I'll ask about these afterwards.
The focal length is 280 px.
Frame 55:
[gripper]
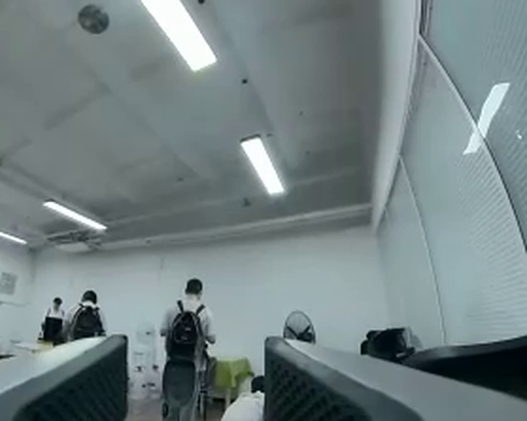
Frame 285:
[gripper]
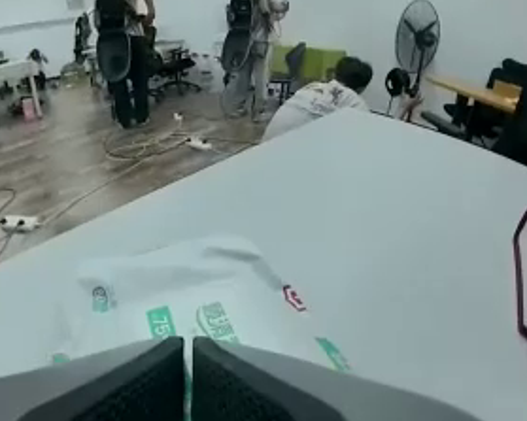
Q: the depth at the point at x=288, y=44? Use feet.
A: 12.4
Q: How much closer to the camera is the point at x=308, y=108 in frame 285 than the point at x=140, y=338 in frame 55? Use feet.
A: 10.4
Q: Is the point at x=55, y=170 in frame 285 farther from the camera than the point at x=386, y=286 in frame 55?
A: No.
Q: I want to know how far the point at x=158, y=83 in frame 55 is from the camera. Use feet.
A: 9.5
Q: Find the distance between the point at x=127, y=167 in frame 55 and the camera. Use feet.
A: 14.2
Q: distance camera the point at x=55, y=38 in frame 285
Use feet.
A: 16.1
